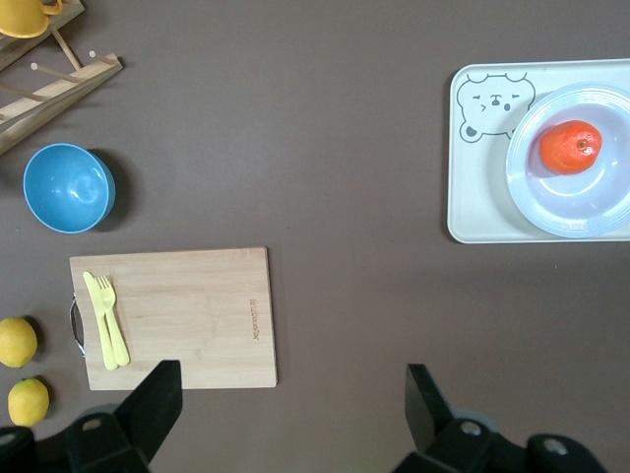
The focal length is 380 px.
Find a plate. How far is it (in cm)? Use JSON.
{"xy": [565, 201], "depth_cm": 58.5}
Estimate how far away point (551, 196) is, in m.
0.585
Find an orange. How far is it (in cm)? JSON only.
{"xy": [569, 146], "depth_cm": 52.5}
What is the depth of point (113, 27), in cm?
58.5
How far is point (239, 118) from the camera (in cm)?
59.5
